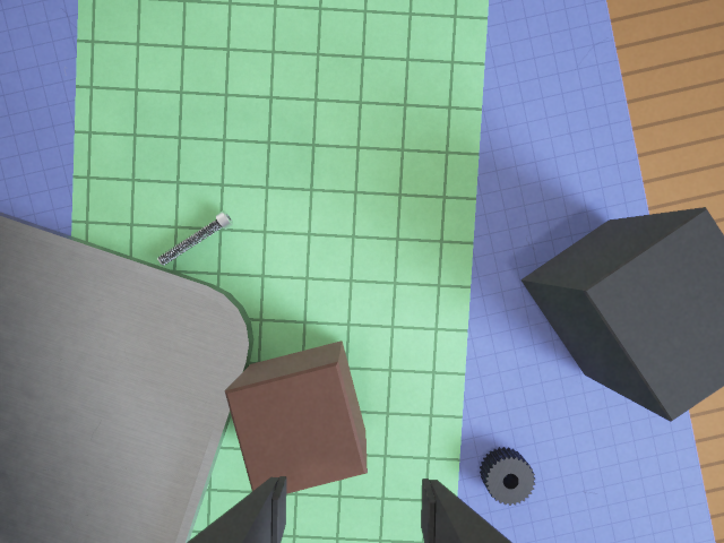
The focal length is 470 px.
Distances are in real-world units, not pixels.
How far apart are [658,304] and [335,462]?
15.1cm

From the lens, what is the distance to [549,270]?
0.240m

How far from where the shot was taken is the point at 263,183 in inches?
10.07

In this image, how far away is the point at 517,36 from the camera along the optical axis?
254 mm

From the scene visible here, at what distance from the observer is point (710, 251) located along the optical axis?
0.185m

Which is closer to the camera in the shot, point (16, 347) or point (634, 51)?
point (16, 347)

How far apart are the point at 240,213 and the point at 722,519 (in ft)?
3.966

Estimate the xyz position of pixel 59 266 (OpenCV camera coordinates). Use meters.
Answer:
(-0.165, -0.003, 0.254)

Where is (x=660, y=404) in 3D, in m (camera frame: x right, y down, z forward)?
(0.120, 0.054, 0.188)

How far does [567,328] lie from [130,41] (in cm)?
27.7

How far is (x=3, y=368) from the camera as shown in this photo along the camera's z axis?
0.840ft

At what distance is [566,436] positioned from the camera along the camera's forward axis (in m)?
0.263

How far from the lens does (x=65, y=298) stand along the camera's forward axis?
255mm

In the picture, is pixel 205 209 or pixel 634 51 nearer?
pixel 205 209

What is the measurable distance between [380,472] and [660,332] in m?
0.160

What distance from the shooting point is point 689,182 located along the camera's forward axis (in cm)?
93.6
